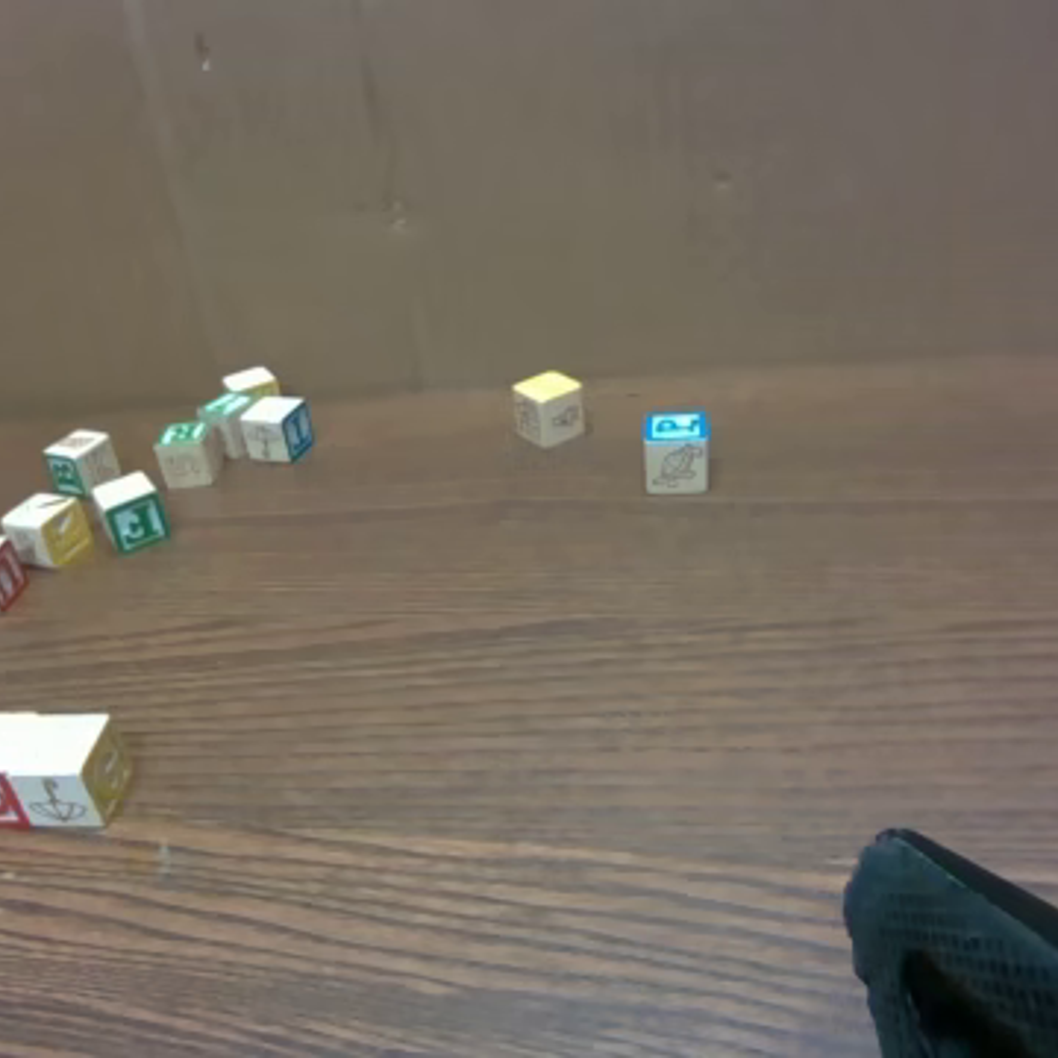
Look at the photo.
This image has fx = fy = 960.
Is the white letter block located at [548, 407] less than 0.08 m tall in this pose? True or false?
true
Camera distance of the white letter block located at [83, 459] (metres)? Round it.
It's roughly 0.58 m from the lens.
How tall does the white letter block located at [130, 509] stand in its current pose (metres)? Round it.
Its top is 0.03 m up.
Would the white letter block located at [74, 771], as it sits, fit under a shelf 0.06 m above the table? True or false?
true
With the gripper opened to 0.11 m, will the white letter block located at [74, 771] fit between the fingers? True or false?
true
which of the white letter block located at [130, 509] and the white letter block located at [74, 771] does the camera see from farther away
Farther: the white letter block located at [130, 509]
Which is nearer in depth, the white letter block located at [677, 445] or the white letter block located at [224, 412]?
It's the white letter block located at [677, 445].
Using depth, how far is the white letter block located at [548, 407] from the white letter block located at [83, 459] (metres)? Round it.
Somewhere around 0.28 m.
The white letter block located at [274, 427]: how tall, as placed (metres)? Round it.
It's 0.03 m tall.
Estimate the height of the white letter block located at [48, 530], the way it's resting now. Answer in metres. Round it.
Its top is 0.03 m up.
